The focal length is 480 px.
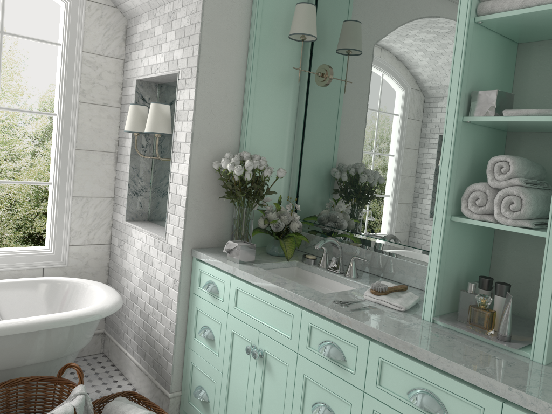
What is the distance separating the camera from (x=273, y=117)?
324cm

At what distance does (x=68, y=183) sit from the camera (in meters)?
3.67

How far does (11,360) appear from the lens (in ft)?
8.57

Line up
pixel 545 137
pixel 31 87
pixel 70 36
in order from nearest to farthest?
pixel 545 137, pixel 70 36, pixel 31 87

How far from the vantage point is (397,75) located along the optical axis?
272 centimetres

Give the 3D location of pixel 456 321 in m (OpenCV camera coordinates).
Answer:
(0.76, 0.56, 2.00)

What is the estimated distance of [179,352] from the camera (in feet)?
10.0

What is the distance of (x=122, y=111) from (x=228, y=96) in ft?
3.96

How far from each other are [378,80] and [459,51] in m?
0.89

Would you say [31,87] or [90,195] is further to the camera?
[31,87]

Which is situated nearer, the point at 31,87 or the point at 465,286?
the point at 465,286

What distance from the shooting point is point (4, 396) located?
2461mm

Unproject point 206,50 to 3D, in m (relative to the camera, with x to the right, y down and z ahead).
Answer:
(-0.43, -0.84, 2.94)

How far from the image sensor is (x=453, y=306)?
6.87 feet

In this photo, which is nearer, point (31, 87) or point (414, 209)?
point (414, 209)

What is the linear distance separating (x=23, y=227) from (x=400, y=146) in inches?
295

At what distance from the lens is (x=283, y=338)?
2308 millimetres

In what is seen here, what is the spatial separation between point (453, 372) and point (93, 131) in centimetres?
313

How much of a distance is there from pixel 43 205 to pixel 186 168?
6418mm

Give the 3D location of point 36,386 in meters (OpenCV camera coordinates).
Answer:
(-1.28, 1.07, 2.55)

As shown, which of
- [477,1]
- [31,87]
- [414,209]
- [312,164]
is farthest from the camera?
[31,87]

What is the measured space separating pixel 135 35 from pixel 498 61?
267 centimetres

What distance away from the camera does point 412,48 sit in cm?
265
